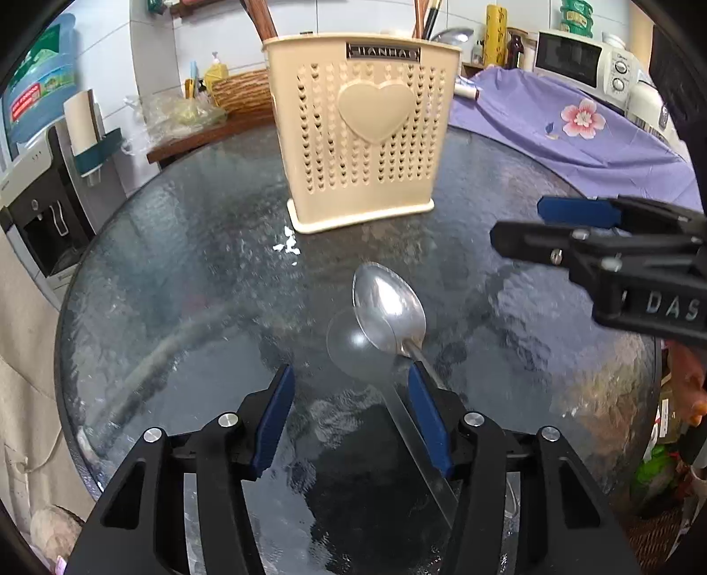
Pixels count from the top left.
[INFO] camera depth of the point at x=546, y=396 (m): 0.12
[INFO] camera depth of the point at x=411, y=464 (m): 0.11
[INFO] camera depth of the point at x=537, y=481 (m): 0.05
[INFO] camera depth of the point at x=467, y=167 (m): 0.33
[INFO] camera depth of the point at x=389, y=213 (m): 0.23
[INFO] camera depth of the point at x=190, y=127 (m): 0.59
